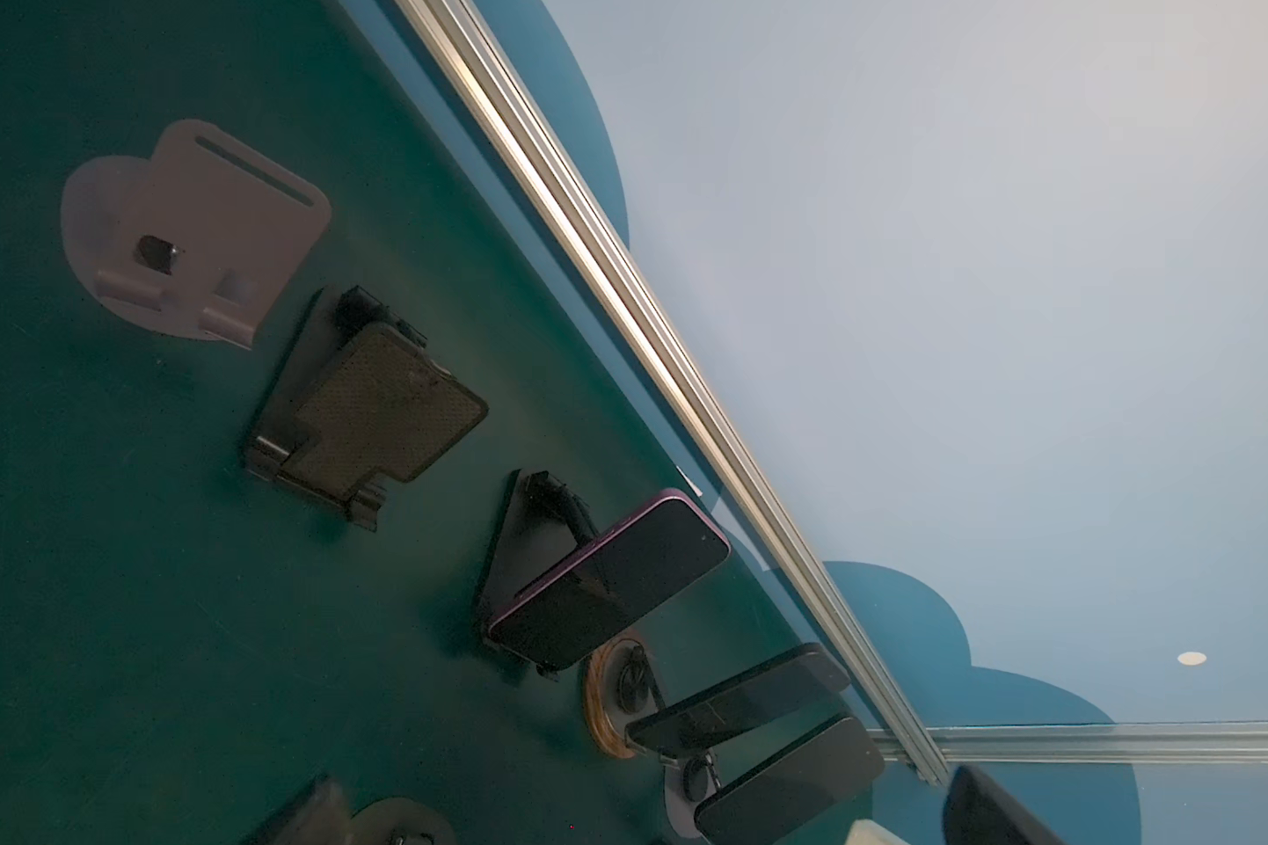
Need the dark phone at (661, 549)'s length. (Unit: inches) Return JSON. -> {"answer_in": 5.7}
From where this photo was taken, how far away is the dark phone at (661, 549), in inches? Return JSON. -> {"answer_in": 13.5}
